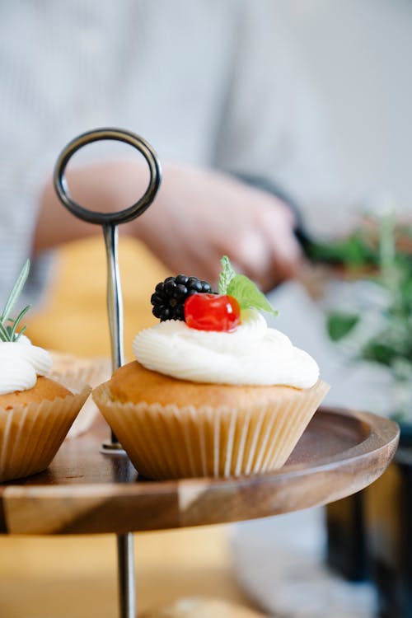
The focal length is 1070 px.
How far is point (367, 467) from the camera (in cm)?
30.5
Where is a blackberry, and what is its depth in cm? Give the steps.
Position in the image: (175, 296)
Endpoints: (152, 311), (199, 279)
Size in the image = √((199 − 152)² + (311 − 279)²) = 57 px
Actual size ≈ 1.8 cm
Distance = focal length × actual size / size in the image = 1070 × 1.8 / 57 = 33.8 cm
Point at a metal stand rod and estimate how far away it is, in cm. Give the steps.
Position in the image: (114, 306)
Endpoints: (110, 223), (116, 447)
Size in the image = √((116 − 110)² + (447 − 223)²) = 224 px
Actual size ≈ 7.6 cm
Distance = focal length × actual size / size in the image = 1070 × 7.6 / 224 = 36.3 cm
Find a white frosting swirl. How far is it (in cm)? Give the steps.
Position in the image: (225, 353)
Endpoints: (133, 345), (316, 363)
Size in the image = √((316 − 133)² + (363 − 345)²) = 184 px
Actual size ≈ 5.6 cm
Distance = focal length × actual size / size in the image = 1070 × 5.6 / 184 = 32.6 cm
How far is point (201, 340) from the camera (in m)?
0.33
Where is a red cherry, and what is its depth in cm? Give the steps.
Position in the image: (212, 312)
Endpoints: (184, 309), (240, 315)
Size in the image = √((240 − 184)² + (315 − 309)²) = 56 px
Actual size ≈ 1.7 cm
Distance = focal length × actual size / size in the image = 1070 × 1.7 / 56 = 32.5 cm
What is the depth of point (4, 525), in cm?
27.4
